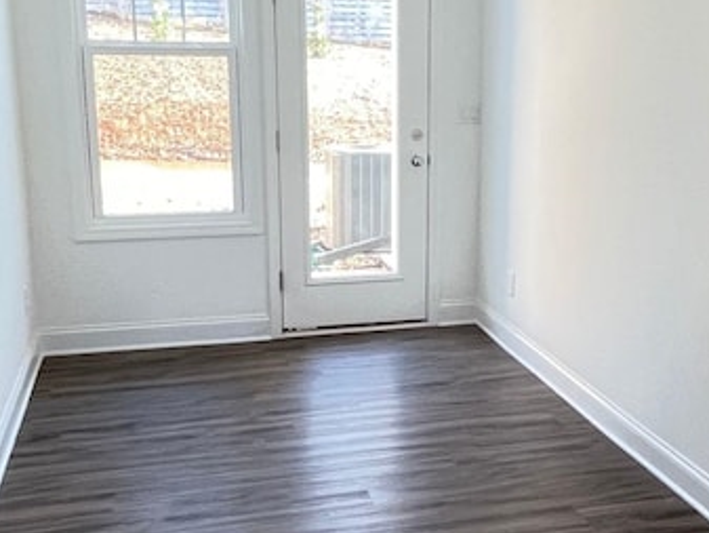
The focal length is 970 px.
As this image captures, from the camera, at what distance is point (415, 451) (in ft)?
11.9

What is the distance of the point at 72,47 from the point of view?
15.3 ft

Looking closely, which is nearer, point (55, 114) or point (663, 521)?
point (663, 521)

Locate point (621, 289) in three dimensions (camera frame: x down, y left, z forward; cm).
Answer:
(9, -102, 364)

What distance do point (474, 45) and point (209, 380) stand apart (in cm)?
218

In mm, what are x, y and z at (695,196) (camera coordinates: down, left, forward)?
(-228, -1114, 3091)

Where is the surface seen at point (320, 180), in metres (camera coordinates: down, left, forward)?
(-0.44, 0.17, 5.03)

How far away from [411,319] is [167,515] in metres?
2.36

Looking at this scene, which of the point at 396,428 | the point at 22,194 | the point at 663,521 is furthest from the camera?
the point at 22,194

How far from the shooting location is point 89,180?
15.7ft

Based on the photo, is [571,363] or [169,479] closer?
[169,479]

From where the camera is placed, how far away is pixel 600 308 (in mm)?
3827

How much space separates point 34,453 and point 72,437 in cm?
18

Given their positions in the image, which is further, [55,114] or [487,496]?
[55,114]

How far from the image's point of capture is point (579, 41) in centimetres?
388

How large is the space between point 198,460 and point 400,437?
2.51ft

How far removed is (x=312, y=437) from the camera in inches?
149

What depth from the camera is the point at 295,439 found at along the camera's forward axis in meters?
3.78

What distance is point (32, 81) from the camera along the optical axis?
4652mm

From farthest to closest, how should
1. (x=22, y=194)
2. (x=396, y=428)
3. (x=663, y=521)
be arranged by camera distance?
(x=22, y=194), (x=396, y=428), (x=663, y=521)

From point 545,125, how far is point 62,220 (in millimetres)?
2332

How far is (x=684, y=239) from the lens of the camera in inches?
125

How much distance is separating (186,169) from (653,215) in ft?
8.04
